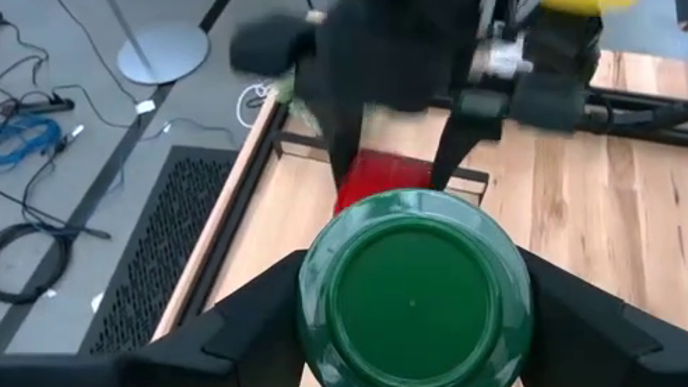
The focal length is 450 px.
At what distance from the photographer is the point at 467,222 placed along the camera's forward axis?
85mm

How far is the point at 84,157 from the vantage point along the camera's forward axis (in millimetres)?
1746

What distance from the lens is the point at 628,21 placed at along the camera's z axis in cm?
203.2

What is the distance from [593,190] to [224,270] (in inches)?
19.01

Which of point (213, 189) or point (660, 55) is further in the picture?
point (660, 55)

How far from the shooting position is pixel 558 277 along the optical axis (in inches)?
3.25

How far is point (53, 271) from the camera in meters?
1.487

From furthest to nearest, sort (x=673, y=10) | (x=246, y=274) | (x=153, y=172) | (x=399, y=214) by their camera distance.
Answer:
(x=673, y=10)
(x=153, y=172)
(x=246, y=274)
(x=399, y=214)

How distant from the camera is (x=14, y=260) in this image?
1522 millimetres

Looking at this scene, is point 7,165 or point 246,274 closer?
point 246,274

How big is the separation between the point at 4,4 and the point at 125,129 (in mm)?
1150

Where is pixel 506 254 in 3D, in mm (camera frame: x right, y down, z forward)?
(30, 11, 83)

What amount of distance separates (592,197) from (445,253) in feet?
1.905

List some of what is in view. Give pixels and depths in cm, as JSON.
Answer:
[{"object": "green-lidded jar", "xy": [413, 305], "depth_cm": 8.0}]

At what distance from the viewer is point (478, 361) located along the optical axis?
0.250 feet

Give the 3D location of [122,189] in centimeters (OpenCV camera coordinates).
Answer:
(-79.6, -1.5, 165.8)

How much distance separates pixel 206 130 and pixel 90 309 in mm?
749

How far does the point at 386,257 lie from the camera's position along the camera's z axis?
0.083 meters
